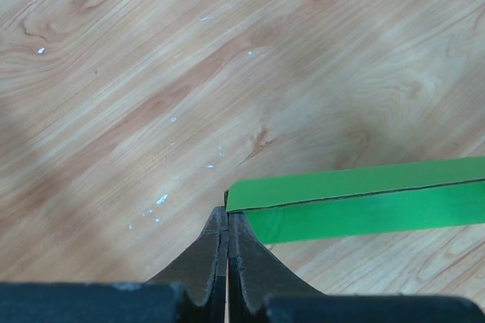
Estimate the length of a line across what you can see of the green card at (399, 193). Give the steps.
Actual size ≈ 2.7 cm
Endpoints: (397, 165), (403, 230)
Size in pixels = √((403 - 397)² + (230 - 165)²) = 65 px
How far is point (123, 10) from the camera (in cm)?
25.8
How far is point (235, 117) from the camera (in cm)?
24.5
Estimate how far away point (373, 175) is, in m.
0.145
